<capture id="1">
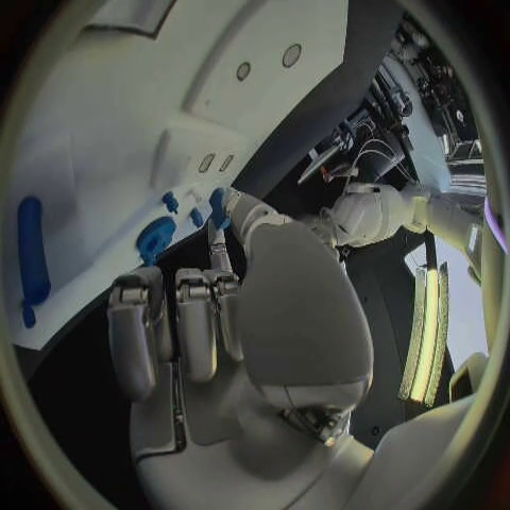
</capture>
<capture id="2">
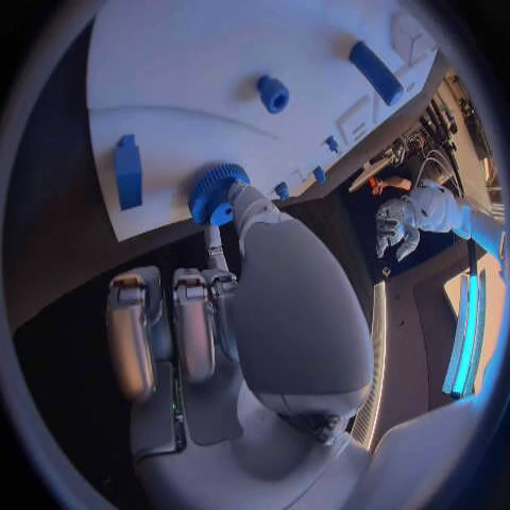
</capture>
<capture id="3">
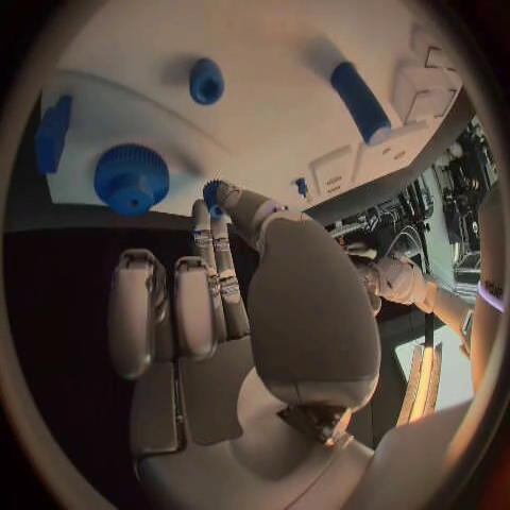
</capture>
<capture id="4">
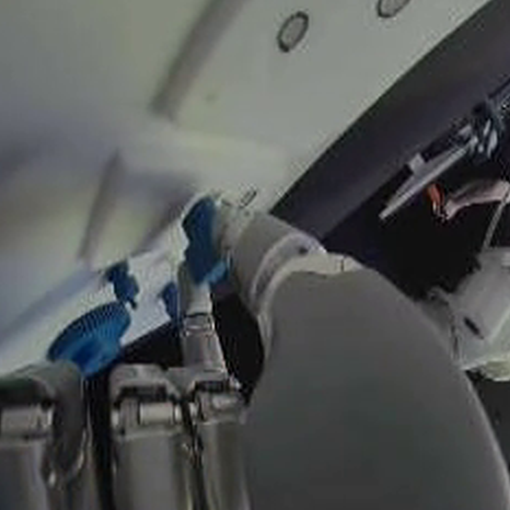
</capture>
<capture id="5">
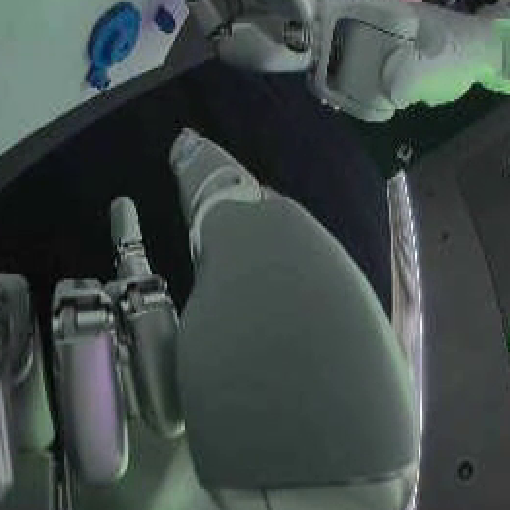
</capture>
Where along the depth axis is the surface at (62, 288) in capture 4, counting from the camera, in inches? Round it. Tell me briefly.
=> Approximately 5 inches.
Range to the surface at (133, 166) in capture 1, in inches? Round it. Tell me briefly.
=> Roughly 3 inches.
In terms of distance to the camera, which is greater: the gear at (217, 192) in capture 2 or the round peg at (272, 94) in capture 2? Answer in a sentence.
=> The gear is the farther one.
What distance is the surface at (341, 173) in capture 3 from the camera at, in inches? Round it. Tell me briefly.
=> 7 inches, roughly.
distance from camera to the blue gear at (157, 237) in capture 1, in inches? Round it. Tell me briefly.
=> Estimated at 7 inches.
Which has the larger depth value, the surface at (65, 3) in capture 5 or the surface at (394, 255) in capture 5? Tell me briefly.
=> the surface at (394, 255) in capture 5
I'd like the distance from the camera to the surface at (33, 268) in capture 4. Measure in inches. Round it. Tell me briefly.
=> 4 inches from the camera.
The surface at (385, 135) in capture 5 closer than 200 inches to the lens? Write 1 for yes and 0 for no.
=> 1
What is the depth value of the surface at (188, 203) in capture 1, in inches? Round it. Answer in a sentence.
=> The depth is 8 inches.
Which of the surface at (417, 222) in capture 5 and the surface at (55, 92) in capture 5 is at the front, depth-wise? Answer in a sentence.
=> The closer one is the surface at (55, 92) in capture 5.
